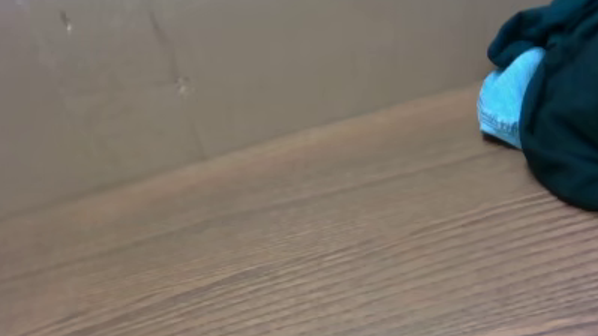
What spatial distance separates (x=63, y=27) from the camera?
0.56 m

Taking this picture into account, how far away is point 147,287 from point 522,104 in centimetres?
37.1

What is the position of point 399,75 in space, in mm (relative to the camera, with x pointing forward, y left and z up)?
(618, -122, 113)

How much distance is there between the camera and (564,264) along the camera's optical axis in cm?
33.1

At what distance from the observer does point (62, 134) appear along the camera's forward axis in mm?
614

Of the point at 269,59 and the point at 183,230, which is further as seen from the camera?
the point at 269,59

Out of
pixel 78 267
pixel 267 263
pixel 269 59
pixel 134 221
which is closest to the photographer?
pixel 267 263

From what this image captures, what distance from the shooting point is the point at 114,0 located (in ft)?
1.82

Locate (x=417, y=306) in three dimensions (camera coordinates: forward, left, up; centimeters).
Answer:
(33.0, -8.0, -9.4)

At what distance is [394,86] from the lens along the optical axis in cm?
62.3

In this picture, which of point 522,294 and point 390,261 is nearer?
point 522,294

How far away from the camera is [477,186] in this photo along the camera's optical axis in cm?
43.2

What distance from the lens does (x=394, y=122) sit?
23.08 inches

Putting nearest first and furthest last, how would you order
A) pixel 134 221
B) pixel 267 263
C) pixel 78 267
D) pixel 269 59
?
pixel 267 263 → pixel 78 267 → pixel 134 221 → pixel 269 59

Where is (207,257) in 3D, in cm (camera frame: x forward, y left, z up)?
(44.7, 8.6, -8.4)

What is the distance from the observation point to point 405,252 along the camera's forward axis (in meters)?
0.38

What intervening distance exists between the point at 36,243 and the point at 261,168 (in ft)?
0.94

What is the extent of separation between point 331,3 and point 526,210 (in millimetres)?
324

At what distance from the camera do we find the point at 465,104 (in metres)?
0.58

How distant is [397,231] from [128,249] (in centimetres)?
27.7

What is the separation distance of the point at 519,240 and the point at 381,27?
325mm

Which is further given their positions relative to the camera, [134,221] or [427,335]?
[134,221]

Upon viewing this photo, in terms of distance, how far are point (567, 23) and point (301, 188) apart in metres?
0.30
